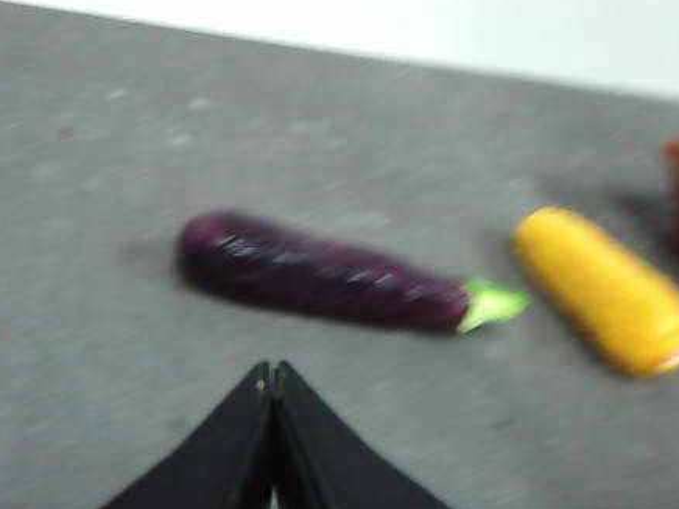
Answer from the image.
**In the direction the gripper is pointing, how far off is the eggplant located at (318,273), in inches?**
7.9 in.

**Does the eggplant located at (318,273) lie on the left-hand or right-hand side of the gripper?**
Right.

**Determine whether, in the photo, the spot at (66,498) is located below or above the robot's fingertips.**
Below.

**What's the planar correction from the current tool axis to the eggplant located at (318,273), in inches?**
Right: 0.9 in, down: 2.5 in.

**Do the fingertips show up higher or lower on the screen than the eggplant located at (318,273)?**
Lower.

